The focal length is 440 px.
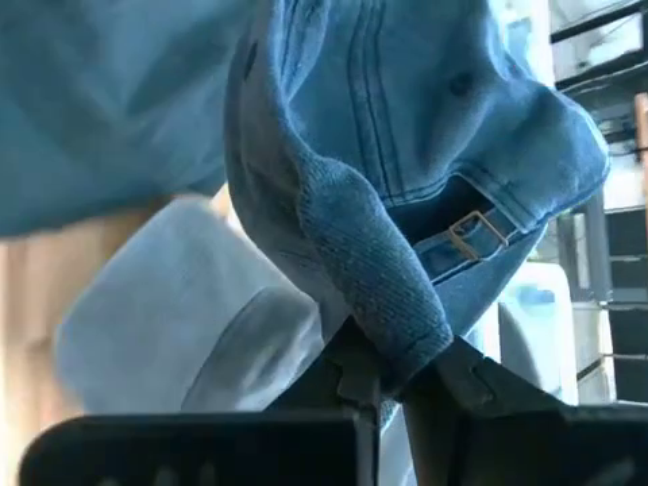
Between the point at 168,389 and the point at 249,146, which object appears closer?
the point at 249,146

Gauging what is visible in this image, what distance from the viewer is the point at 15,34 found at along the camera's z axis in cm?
19.2

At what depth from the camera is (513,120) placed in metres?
0.147

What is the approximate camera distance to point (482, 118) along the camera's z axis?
5.70 inches

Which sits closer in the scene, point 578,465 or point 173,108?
point 578,465

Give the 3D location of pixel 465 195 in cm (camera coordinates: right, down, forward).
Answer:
(4.8, -1.6, 14.7)

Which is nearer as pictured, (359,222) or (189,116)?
(359,222)

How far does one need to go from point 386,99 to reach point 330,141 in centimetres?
2.5

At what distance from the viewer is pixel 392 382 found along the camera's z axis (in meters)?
0.080

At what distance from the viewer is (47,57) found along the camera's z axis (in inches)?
7.68

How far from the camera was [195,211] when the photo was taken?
285mm

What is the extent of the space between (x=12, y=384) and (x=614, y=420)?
0.268m

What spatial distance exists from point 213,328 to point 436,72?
0.605 feet

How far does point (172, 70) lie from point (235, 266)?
0.404 ft

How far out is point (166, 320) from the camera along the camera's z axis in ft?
0.789

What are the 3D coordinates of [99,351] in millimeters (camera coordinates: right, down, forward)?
(-113, 55, 226)

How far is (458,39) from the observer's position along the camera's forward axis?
0.149 meters

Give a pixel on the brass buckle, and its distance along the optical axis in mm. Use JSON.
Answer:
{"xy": [471, 231], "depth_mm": 142}
